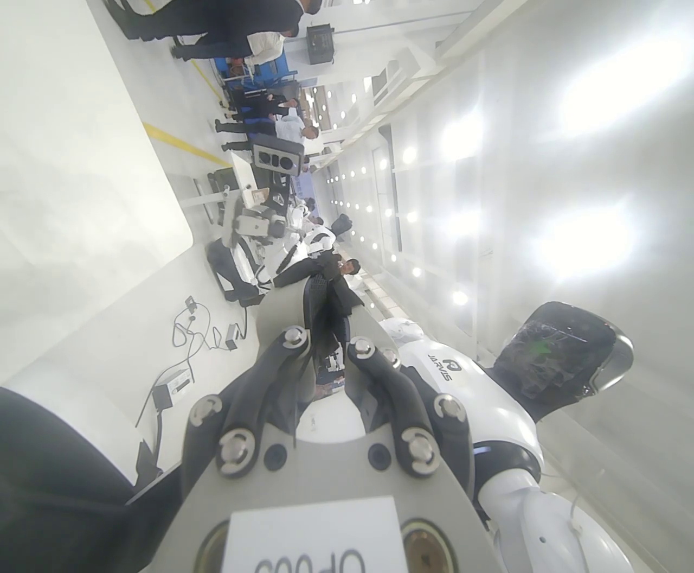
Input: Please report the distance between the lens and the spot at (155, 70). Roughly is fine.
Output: It's about 239 cm away.
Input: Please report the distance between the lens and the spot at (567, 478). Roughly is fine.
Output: It's about 387 cm away.
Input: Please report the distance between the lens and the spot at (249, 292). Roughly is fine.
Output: It's about 262 cm away.
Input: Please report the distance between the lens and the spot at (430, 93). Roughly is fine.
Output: It's about 497 cm away.
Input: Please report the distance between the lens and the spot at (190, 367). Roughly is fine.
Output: It's about 169 cm away.
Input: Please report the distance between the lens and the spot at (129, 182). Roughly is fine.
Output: It's about 52 cm away.
